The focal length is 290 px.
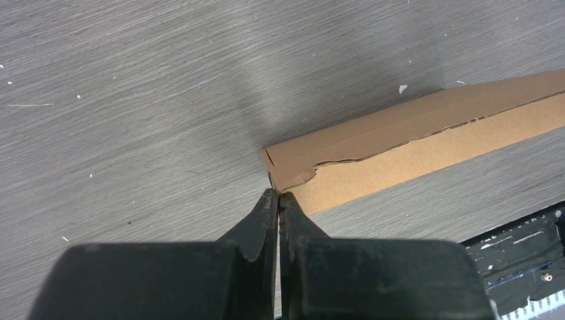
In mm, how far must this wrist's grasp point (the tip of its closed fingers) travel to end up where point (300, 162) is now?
26

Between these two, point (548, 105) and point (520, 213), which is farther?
point (520, 213)

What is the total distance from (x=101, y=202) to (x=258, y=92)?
0.186 meters

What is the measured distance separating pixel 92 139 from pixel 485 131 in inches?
12.09

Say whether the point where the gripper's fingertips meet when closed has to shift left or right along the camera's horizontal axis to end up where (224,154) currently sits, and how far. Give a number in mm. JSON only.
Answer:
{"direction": "left", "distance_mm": 54}

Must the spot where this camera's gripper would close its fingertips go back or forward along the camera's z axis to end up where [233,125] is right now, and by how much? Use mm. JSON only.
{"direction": "forward", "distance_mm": 129}

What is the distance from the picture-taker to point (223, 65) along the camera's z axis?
0.877ft

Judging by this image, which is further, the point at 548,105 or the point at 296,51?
the point at 296,51

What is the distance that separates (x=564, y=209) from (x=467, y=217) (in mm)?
123

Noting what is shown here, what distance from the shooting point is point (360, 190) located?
0.499 ft

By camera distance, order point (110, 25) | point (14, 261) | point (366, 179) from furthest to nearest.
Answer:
point (14, 261)
point (110, 25)
point (366, 179)

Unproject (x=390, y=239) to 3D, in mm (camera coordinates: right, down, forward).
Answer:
(119, 85, 318)

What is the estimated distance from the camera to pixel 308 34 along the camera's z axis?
10.68 inches

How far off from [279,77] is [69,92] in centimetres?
19.1

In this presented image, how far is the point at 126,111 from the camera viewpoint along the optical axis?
0.265 metres

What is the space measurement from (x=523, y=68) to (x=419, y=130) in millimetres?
243

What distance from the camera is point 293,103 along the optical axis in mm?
281

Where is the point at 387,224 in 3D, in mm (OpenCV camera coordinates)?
(116, 69, 316)

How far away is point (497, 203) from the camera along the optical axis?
32.8cm

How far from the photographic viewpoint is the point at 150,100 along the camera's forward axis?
0.871ft

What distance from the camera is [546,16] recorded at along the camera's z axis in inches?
11.64

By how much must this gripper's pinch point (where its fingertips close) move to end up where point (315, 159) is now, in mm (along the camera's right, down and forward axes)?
(21, -19, 10)

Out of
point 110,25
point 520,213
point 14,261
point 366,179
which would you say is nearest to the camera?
point 366,179

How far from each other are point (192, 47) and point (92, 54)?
8.7 centimetres

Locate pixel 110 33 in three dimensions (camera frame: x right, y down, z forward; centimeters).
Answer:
(-15.2, -11.3, 25.2)

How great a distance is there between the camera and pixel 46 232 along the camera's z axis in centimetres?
27.5
